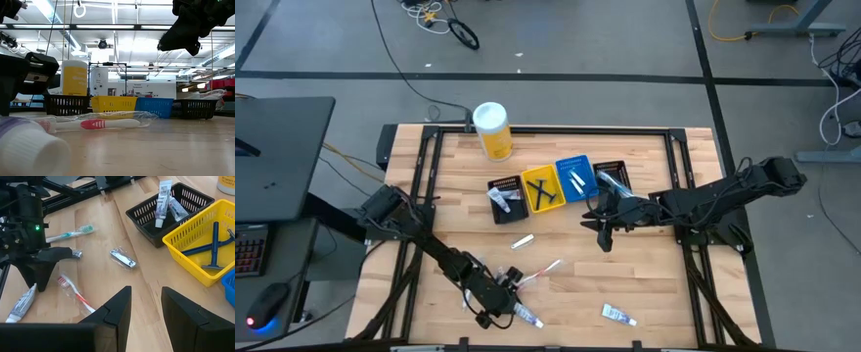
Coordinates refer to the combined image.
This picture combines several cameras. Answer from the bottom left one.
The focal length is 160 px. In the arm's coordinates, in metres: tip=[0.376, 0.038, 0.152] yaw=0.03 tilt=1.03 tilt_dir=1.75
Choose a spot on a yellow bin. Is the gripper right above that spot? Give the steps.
Yellow bin: at (224, 239)
Spot straight below the gripper: (168, 342)
Gap right in the image ≈ 0.131 m
Gap up in the image ≈ 0.181 m
Image right, in the arm's axes = (cos(yaw), sin(yaw)) = (cos(0.03), sin(0.03)) = (1.000, 0.030)
Image up, in the arm's axes = (-sin(yaw), cos(yaw)) = (-0.030, 1.000)
Move = gap right × image right + gap up × image up = 0.131 × (1.000, 0.030) + 0.181 × (-0.030, 1.000) = (0.126, 0.185) m
Target = tip + move = (0.376, 0.038) + (0.126, 0.185) = (0.502, 0.223) m
Distance to move = √(0.126² + 0.185²) = 0.224 m
Lined up (within 0.02 m)? 0.224 ≥ 0.02, so no
